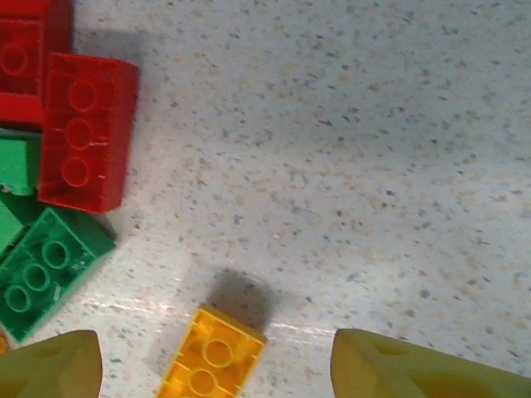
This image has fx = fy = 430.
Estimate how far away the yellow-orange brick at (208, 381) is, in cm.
18.0
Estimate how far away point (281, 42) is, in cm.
17.2
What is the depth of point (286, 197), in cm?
18.1
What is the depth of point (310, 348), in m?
0.188
